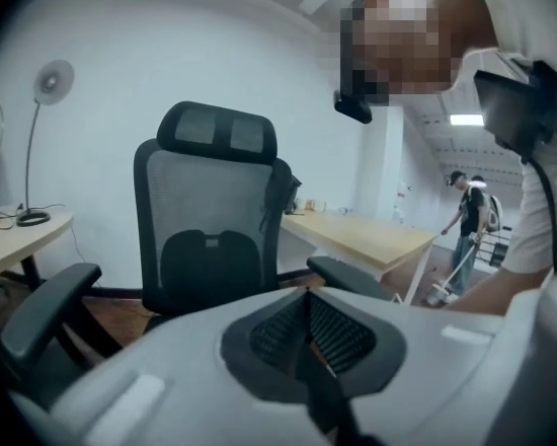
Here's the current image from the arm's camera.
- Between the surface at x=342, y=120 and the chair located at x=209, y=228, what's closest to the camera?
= chair located at x=209, y=228
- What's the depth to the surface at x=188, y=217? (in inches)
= 15.2
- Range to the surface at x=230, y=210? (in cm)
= 42.8
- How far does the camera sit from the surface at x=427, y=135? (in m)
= 2.031
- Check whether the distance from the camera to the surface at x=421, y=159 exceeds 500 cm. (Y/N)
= N
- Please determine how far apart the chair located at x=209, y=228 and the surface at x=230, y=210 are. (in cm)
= 7.7
